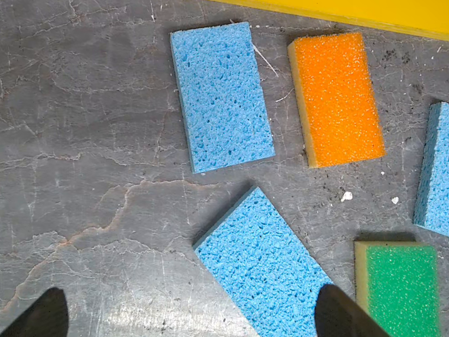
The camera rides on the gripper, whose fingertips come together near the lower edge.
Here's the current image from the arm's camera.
- axial distance tip to the blue sponge at (262, 276): 117mm
- hand lateral shift for the blue sponge at (262, 276): right: 61mm
